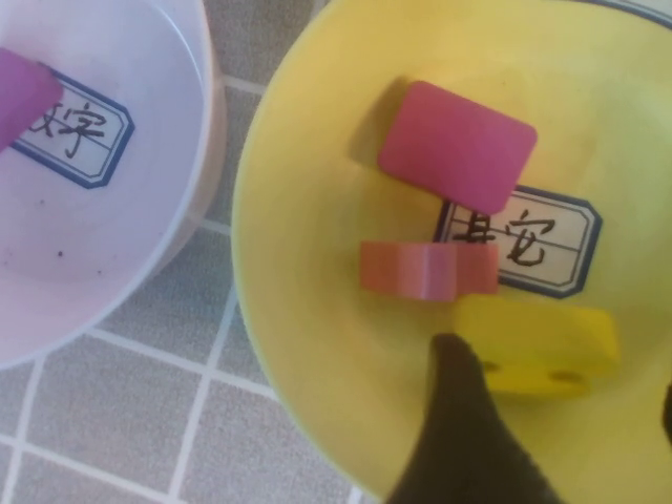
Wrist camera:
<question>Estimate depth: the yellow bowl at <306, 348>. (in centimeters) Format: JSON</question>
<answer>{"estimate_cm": 14.2}</answer>
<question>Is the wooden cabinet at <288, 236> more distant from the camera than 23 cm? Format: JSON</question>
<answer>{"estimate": null}</answer>
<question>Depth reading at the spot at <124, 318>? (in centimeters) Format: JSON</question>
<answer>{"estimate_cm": 18.0}</answer>
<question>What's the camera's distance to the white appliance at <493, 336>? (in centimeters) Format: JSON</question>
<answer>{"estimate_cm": null}</answer>
